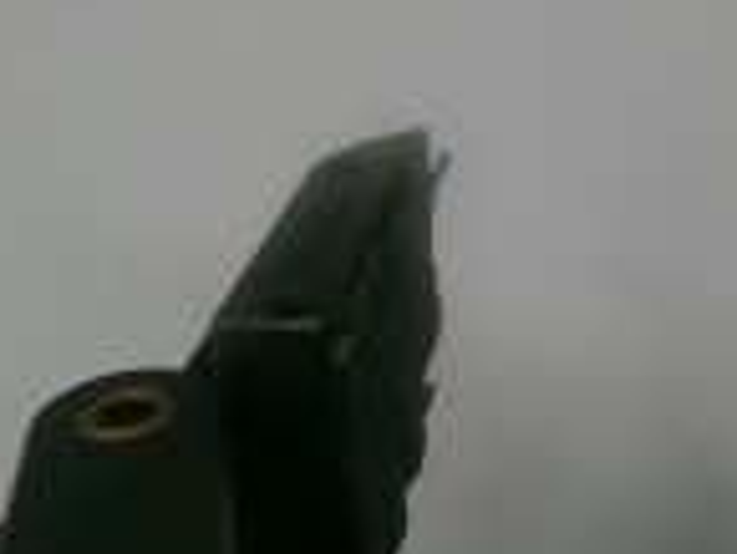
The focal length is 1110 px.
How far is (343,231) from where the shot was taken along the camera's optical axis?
8.4cm

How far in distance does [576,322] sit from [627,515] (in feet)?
0.11

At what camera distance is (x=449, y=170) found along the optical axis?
0.19 m

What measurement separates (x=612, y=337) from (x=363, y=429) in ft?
0.32

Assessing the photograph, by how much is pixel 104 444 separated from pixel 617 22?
0.541ft

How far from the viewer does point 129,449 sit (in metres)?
0.07

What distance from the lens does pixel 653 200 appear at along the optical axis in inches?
7.22

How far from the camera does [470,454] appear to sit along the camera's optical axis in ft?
0.53

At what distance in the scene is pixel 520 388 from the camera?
16.5 cm

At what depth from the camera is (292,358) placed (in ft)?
0.24

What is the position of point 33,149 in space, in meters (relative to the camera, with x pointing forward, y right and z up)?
(0.203, -0.057, 0.023)

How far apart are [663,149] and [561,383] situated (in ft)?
0.17

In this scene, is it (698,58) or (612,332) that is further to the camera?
(698,58)

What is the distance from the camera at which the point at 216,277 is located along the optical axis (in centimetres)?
18.2

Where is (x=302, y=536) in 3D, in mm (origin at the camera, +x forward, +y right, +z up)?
(79, -4, -17)

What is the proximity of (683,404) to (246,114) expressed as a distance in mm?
94

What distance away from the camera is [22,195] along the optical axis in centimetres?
19.7

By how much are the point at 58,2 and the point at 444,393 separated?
117mm

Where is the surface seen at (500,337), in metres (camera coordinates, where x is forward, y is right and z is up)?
(0.171, 0.021, -0.009)
